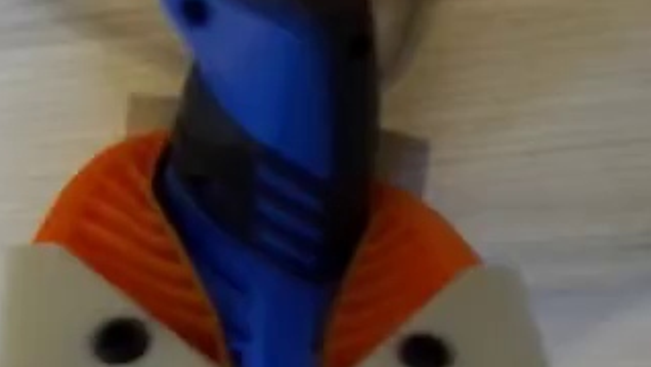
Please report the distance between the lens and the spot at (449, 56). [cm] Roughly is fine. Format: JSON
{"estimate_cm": 19}

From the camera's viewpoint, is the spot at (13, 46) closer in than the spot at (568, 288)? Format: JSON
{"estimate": true}

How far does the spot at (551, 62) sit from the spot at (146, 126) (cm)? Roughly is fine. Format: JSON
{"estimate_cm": 11}

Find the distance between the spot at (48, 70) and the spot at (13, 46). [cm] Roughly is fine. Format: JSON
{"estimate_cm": 1}

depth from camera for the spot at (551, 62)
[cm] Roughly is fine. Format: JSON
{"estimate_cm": 19}

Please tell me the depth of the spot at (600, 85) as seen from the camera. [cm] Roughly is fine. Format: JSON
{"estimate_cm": 19}

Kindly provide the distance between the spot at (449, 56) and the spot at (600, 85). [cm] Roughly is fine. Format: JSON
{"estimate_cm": 4}

